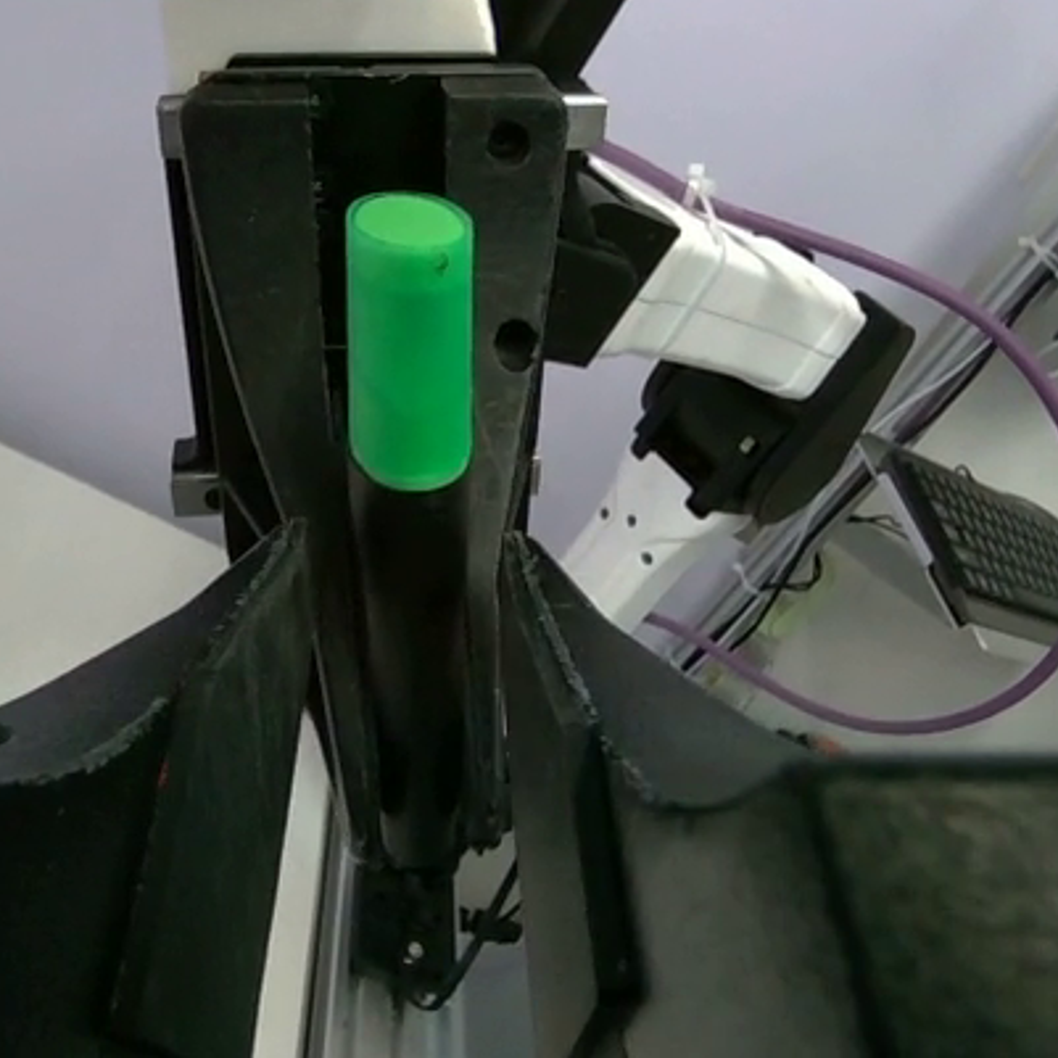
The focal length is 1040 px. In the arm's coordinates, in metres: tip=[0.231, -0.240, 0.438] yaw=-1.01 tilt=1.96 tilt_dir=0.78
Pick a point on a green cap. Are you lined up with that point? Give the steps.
Green cap: pixel (410, 241)
Spot straight below the gripper: (403, 554)
Offset right in the picture ≈ -0.022 m
Offset up in the picture ≈ -0.005 m (measured in the arm's xy plane; from this camera angle, the point appears above the landing spot)
Picture right, in the arm's axes = (cos(yaw), sin(yaw)) = (cos(-1.01), sin(-1.01)) = (0.532, -0.847)
Picture up, in the arm's axes = (-sin(yaw), cos(yaw)) = (0.847, 0.532)
Move = offset right · picture right + offset up · picture up = -0.022 · (0.532, -0.847) + (-0.005) · (0.847, 0.532) = (-0.016, 0.016) m
Target = tip + move = (0.231, -0.240) + (-0.016, 0.016) = (0.215, -0.224) m
Distance to move = √((-0.016)² + 0.016²) = 0.023 m
Lined up (within 0.02 m)? 0.023 ≥ 0.02, so no
